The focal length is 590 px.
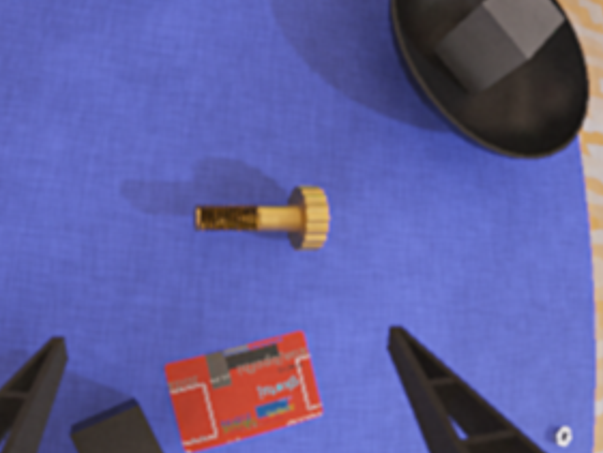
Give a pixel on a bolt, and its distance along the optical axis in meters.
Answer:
[271,217], 0.330 meters

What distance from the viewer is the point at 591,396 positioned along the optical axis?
1.386 ft

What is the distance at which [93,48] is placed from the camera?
340 mm

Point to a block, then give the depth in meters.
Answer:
(119, 449), 0.266 meters

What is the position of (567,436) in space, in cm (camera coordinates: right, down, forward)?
(20.5, 16.1, 40.0)

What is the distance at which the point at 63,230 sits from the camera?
12.35 inches

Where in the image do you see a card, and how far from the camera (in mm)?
(243, 391), 331 mm

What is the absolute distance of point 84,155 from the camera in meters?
0.326

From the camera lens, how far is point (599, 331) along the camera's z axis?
1.337 meters

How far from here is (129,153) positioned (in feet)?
1.102

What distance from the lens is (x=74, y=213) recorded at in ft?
1.042

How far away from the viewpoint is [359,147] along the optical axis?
0.391 m
